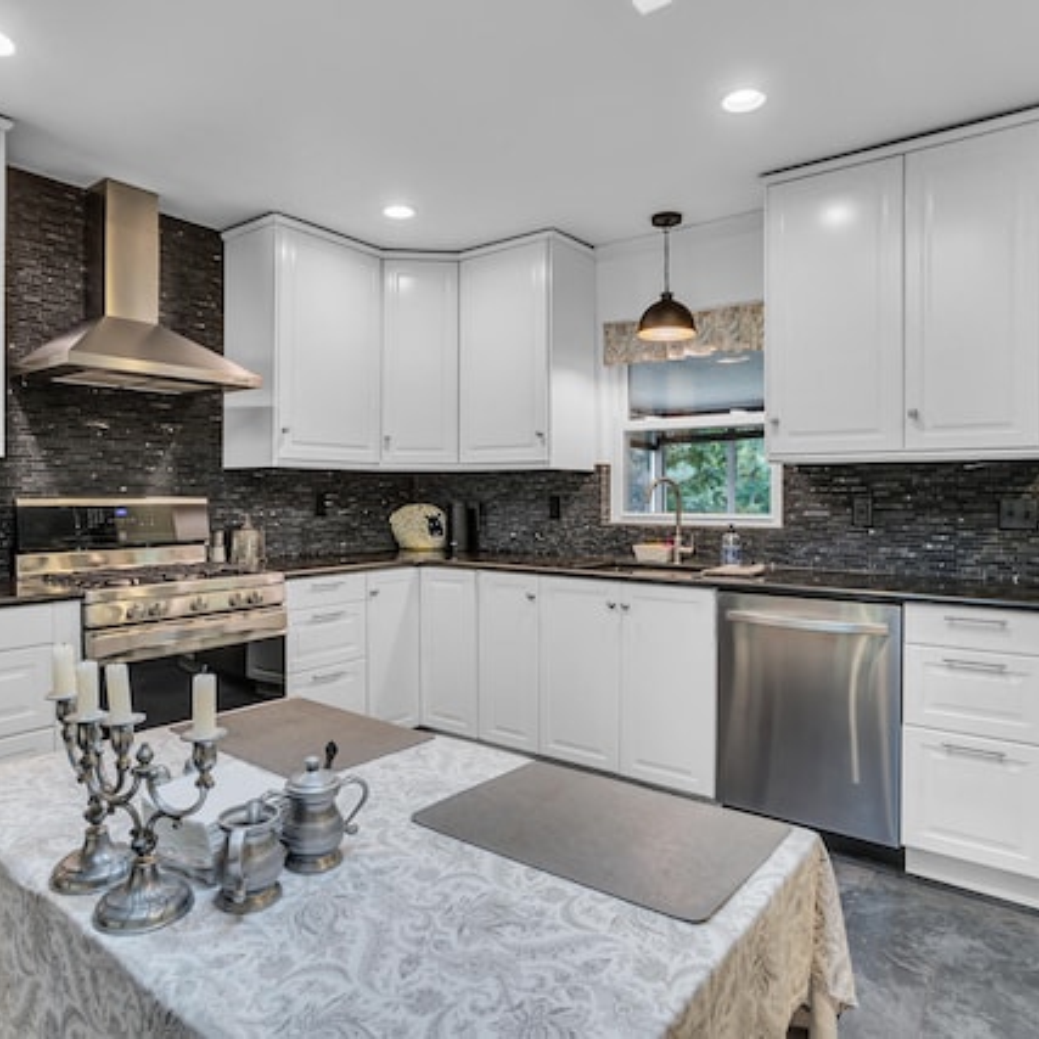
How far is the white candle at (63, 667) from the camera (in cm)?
105.8
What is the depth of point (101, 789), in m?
1.02
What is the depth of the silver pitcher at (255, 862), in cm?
95.6
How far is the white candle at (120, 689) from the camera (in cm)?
102.1
